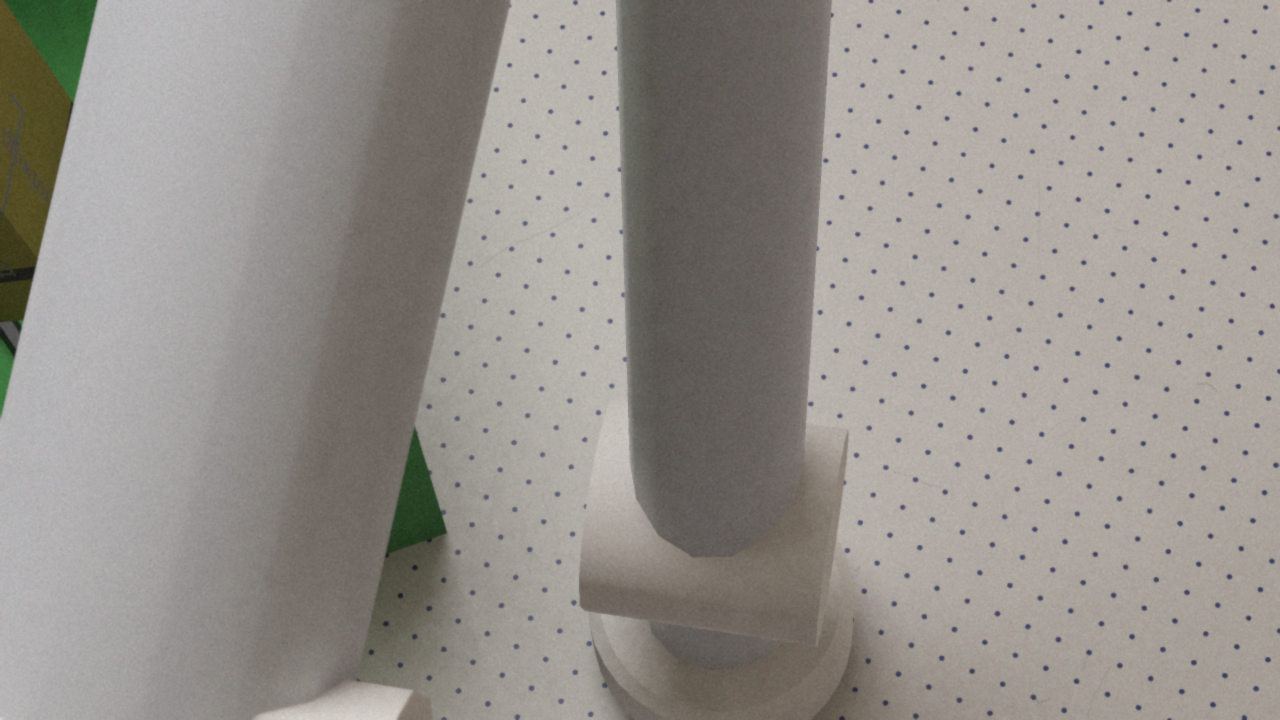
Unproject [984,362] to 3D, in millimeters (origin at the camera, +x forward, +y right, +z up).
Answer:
(1006, 111, -1)

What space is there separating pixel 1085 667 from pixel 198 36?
2.165 feet

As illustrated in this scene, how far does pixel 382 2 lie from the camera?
0.348 metres

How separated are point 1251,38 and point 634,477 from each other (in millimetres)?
319

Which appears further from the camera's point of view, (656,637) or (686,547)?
(656,637)

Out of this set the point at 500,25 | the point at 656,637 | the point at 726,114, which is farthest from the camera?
the point at 656,637

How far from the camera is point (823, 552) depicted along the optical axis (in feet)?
2.781

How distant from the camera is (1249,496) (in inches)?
38.75

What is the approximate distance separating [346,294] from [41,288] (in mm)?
36

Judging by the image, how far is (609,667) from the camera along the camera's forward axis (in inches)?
36.97

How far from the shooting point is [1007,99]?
3.417ft

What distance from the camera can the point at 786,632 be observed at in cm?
86.4

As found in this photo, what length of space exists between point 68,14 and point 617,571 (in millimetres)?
332

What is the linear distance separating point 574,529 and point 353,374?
0.641 meters

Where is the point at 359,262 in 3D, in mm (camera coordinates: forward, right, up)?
(349, -31, 11)

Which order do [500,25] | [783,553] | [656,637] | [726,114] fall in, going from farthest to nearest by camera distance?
1. [656,637]
2. [783,553]
3. [726,114]
4. [500,25]

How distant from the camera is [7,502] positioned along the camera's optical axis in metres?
0.352

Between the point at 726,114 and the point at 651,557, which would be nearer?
the point at 726,114

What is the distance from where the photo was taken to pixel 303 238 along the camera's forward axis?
346 mm

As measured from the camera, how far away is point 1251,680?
961 mm

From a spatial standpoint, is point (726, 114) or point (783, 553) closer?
point (726, 114)

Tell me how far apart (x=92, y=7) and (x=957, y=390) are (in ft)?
1.061

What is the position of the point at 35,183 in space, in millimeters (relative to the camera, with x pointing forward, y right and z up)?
(835, -162, 47)
